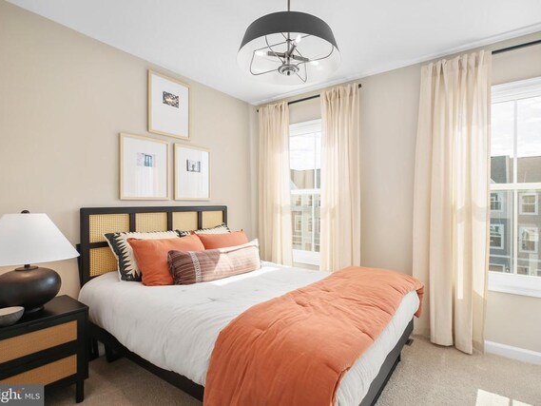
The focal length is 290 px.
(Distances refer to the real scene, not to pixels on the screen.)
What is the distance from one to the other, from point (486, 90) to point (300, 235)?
8.21ft

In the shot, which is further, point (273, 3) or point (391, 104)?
point (391, 104)

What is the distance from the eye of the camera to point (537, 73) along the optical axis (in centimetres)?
228

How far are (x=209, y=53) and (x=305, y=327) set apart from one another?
261cm

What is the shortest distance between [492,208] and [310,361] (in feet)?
8.10

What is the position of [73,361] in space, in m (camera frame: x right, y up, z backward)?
(-1.28, -1.04, -1.92)

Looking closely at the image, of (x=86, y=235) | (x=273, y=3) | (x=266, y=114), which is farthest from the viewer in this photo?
(x=266, y=114)

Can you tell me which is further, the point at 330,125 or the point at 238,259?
the point at 330,125

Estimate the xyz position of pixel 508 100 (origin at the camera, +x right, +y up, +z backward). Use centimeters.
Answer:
(212, 92, -245)

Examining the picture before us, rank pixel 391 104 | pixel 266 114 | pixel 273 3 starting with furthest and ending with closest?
1. pixel 266 114
2. pixel 391 104
3. pixel 273 3

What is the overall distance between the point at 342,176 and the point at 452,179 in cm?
108

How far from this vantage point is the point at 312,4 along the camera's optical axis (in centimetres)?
205

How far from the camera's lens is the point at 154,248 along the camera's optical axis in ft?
7.92

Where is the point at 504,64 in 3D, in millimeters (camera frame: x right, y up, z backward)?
(2053, 1218, -2414)

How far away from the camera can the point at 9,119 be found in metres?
2.14

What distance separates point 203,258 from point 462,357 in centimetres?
238

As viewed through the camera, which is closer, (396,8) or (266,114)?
(396,8)

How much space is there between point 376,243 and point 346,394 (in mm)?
2196

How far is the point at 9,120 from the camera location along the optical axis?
214 cm

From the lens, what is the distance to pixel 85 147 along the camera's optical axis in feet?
8.26

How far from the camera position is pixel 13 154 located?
216cm

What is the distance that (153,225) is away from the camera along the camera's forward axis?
9.69 ft

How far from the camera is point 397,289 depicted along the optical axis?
6.57ft
